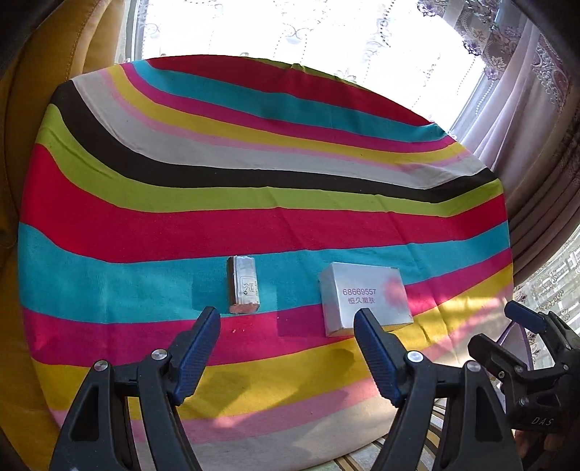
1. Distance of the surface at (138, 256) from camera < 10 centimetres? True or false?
False
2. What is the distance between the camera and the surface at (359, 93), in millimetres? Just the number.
427
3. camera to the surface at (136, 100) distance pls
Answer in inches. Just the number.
8.9
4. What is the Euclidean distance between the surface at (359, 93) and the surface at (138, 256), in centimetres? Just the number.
56.4
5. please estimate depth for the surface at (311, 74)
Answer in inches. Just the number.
14.8
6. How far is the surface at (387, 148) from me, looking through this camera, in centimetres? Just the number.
49.3
